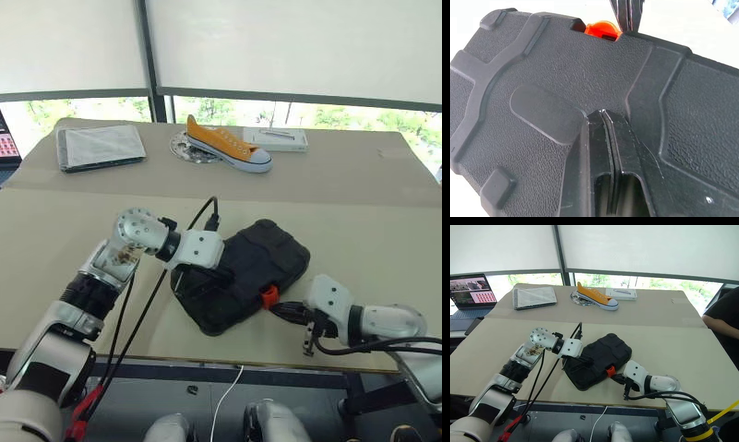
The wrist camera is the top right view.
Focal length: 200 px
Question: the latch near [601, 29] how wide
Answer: 1.1cm.

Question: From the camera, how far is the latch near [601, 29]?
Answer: 13.0cm.

